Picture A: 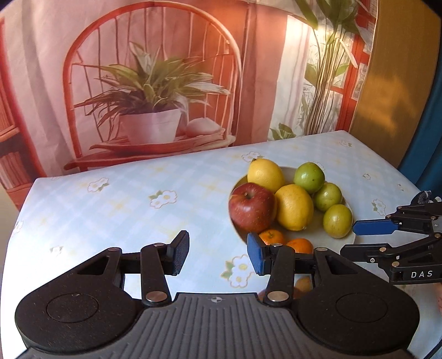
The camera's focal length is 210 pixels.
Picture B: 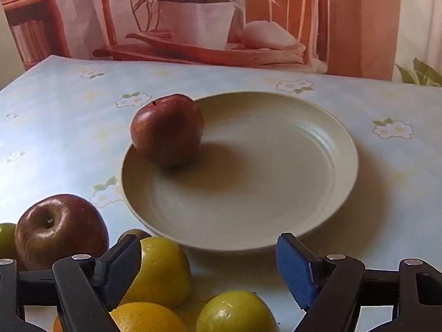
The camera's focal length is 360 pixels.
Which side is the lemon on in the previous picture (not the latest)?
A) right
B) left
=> A)
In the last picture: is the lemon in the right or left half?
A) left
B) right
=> A)
